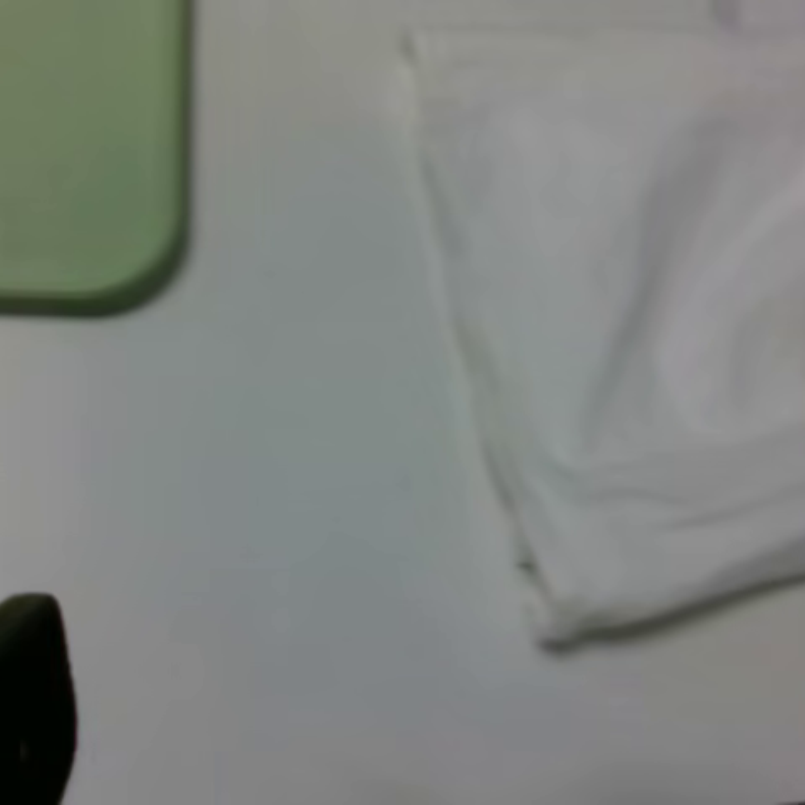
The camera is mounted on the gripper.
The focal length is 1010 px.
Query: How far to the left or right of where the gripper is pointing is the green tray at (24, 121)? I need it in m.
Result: 0.114 m left, more or less.
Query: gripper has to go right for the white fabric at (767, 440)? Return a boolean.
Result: true
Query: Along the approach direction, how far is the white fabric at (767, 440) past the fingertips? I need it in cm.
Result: About 21.8 cm.
